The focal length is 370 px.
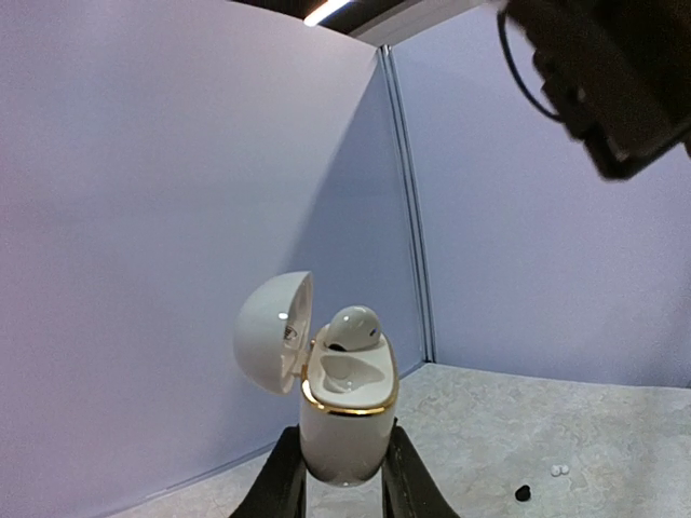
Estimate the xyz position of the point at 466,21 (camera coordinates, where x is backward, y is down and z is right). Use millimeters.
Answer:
(-795, -610, 327)

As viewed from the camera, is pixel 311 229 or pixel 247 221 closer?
pixel 247 221

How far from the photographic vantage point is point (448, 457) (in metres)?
0.539

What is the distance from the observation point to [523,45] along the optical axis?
27.59 inches

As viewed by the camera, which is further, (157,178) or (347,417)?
(157,178)

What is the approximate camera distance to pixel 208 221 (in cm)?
63.0

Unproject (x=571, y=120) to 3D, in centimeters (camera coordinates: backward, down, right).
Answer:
(-11.9, -5.2, 9.0)

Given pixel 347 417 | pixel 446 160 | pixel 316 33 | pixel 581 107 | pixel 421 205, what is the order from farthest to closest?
pixel 421 205
pixel 446 160
pixel 316 33
pixel 581 107
pixel 347 417

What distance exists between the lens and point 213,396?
2.002 ft

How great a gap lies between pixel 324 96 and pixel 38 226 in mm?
672

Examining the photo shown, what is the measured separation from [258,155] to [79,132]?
0.351 m

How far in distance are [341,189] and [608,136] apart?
0.788 metres

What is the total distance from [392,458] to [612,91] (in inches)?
4.17

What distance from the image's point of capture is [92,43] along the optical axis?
18.26 inches

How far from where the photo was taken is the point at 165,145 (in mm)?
575

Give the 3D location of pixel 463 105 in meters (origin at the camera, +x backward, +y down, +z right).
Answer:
(-0.860, -0.381, 0.312)

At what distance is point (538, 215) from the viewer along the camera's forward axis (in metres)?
0.767

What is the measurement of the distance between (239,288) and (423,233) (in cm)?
56.7

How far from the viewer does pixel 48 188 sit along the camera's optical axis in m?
0.437

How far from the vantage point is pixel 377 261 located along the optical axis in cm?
92.6

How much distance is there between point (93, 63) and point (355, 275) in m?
0.715

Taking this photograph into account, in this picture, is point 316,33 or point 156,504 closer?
point 156,504

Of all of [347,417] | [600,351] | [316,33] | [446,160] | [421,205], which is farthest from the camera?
[421,205]
